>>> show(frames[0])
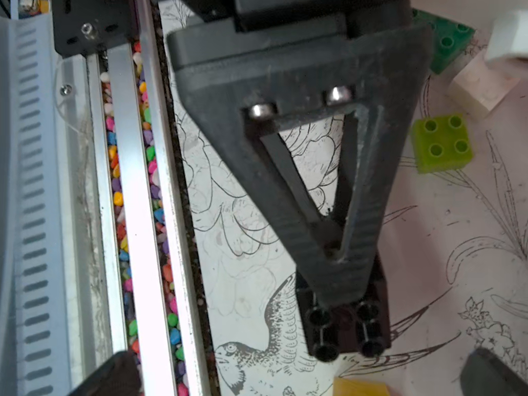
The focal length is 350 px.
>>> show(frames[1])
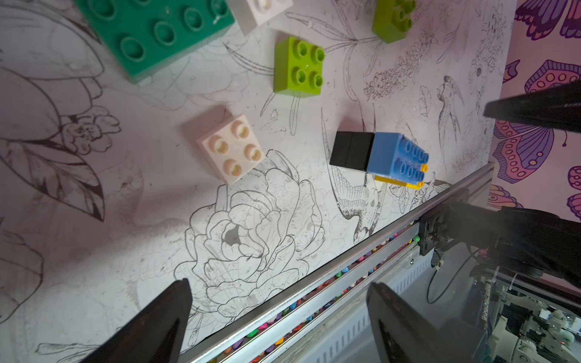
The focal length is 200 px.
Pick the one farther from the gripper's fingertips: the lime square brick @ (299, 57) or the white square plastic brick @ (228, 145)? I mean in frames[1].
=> the lime square brick
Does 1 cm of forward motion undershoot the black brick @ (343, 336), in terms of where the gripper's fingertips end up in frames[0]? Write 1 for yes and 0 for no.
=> 1
